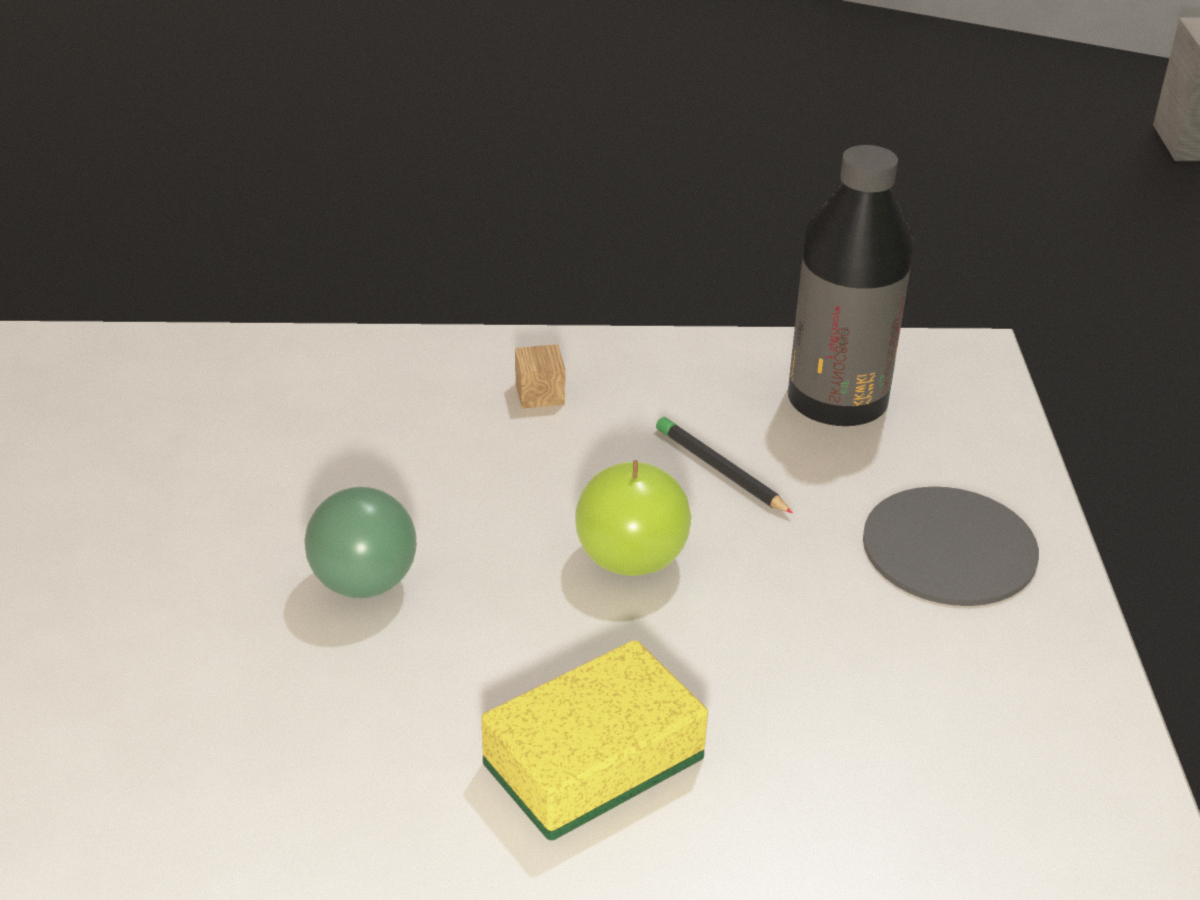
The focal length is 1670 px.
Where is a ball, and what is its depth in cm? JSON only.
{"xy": [360, 542], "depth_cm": 82.3}
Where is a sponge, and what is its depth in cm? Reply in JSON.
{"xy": [593, 738], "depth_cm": 74.2}
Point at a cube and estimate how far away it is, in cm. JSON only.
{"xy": [540, 376], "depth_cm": 98.1}
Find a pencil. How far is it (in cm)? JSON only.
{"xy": [721, 464], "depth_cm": 94.3}
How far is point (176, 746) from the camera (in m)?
0.777
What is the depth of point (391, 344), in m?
1.044
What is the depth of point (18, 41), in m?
3.067
